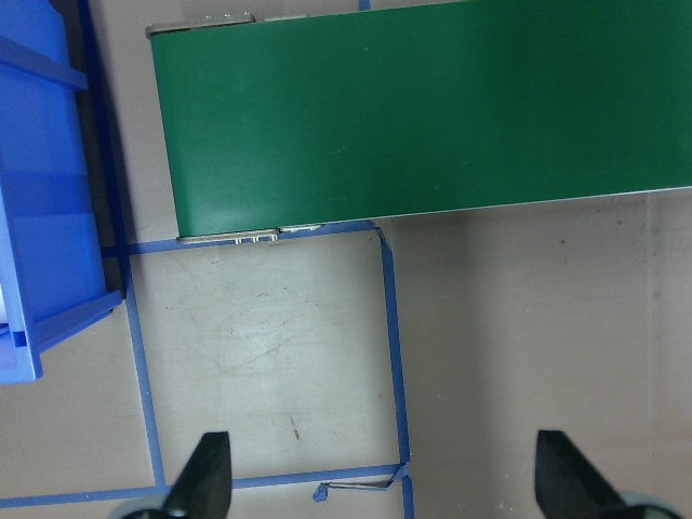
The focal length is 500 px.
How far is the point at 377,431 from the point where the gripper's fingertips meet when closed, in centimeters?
33.9

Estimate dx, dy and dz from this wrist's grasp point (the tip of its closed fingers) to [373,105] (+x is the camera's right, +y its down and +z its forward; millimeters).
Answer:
(6, -174, 212)

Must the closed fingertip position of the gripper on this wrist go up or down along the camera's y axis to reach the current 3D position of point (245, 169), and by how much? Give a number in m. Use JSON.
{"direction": "up", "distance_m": 0.127}

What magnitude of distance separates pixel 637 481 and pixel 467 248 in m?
0.290

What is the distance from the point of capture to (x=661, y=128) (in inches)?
14.75

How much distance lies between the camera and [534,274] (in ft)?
1.512

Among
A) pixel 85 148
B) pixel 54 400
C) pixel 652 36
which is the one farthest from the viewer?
pixel 54 400

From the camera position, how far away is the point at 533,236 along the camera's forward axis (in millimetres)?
456

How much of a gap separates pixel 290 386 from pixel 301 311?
0.241 ft

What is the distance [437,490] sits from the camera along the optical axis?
0.491 m

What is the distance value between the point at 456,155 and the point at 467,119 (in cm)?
2.7

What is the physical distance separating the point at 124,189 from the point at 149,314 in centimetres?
11.5

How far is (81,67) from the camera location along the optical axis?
433 millimetres

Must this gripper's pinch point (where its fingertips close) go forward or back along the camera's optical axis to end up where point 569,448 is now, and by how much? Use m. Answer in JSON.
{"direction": "back", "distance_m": 0.028}

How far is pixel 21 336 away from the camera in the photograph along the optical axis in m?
0.325

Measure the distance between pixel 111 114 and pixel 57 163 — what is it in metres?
0.071

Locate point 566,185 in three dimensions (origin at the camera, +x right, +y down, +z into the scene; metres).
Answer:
(0.165, -0.058, 0.380)

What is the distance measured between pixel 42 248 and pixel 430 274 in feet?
1.032

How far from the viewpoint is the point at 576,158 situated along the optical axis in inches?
14.86

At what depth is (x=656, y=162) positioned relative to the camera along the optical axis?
0.378 meters

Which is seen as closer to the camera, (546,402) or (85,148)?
(85,148)

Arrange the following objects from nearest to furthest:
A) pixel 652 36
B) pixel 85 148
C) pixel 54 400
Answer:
pixel 652 36, pixel 85 148, pixel 54 400

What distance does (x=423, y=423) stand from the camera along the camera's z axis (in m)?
0.481

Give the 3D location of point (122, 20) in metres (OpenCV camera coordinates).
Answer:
(-0.194, -0.207, 0.428)

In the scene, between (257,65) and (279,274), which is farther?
(279,274)

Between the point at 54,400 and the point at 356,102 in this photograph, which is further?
the point at 54,400

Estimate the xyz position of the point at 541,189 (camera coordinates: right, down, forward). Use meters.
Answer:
(0.146, -0.055, 0.380)
